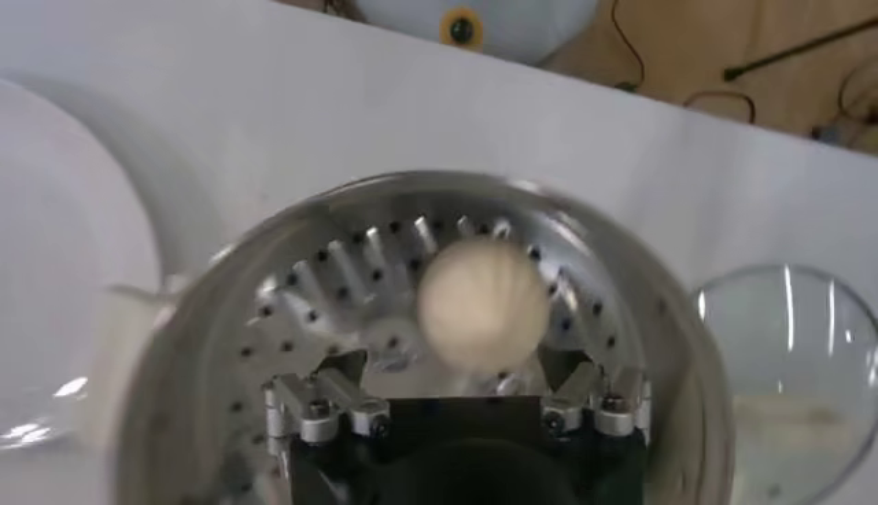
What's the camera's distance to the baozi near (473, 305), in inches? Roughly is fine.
Approximately 9 in
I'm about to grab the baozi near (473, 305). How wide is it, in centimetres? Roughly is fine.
Approximately 7 cm
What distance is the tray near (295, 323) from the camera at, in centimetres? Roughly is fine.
Approximately 27 cm
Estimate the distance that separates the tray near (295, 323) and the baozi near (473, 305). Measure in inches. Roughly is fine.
Approximately 4 in
